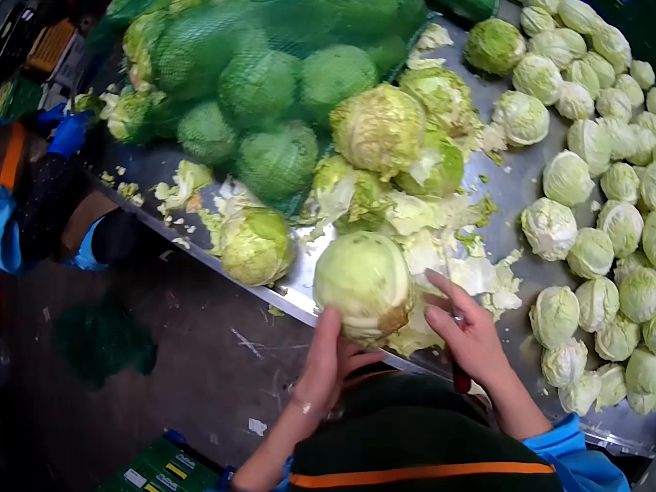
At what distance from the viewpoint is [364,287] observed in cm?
27.0

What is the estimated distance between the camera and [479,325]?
271 mm

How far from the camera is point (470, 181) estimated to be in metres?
0.494

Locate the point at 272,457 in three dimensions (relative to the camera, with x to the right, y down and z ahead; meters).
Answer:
(-0.062, 0.223, 0.257)

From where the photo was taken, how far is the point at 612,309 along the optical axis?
1.151ft

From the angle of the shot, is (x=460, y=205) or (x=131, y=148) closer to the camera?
(x=460, y=205)

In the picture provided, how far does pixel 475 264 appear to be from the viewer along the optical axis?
0.470 meters

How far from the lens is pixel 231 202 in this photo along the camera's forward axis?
19.42 inches

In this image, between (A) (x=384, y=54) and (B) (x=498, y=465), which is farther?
(A) (x=384, y=54)

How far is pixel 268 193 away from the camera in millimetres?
434

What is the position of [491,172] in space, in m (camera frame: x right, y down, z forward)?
(0.304, -0.142, 0.490)

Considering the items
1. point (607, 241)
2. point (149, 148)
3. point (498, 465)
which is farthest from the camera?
point (149, 148)

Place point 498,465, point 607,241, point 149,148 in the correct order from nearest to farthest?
point 498,465 < point 607,241 < point 149,148

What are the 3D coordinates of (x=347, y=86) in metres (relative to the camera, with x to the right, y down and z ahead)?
(0.024, -0.217, 0.367)

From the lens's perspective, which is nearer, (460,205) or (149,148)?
(460,205)

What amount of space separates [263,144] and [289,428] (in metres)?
0.351

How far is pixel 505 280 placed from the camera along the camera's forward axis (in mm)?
471

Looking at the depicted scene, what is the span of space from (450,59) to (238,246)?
1.836 ft

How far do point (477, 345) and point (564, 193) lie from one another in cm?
36.7

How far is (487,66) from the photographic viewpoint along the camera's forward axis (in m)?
0.453

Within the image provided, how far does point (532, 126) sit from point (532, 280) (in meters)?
0.286

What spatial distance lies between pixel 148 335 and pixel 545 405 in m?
1.796

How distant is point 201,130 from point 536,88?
59.2 centimetres
